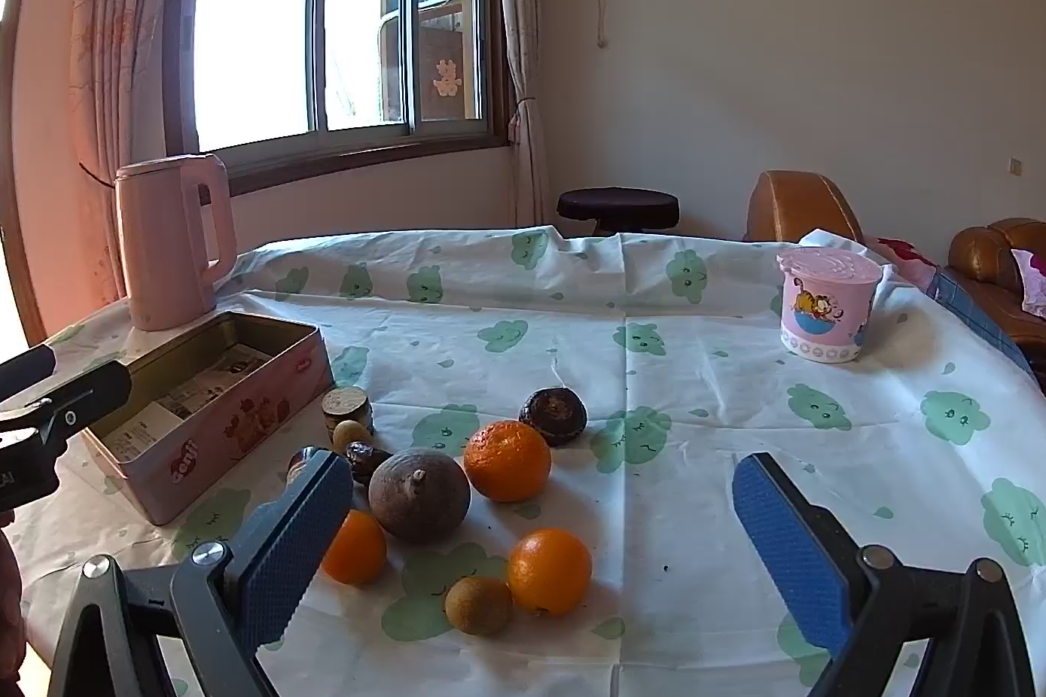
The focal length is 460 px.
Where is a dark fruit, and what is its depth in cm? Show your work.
Location: (553, 415)
Endpoints: (532, 394), (580, 434)
Span in pixels = sqrt((580 - 532)^2 + (434 - 394)^2) = 62 px
Actual span ≈ 3.9 cm
Depth = focal length * actual span / span in pixels = 460 * 3.9 / 62 = 28.9 cm
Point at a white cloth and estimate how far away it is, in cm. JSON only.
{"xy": [687, 346], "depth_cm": 39.9}
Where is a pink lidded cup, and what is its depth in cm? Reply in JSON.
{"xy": [827, 312], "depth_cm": 34.1}
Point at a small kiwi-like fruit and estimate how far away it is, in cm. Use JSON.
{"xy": [480, 606], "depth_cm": 15.6}
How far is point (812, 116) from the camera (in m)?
1.931
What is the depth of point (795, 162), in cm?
206.8
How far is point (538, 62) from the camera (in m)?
2.301
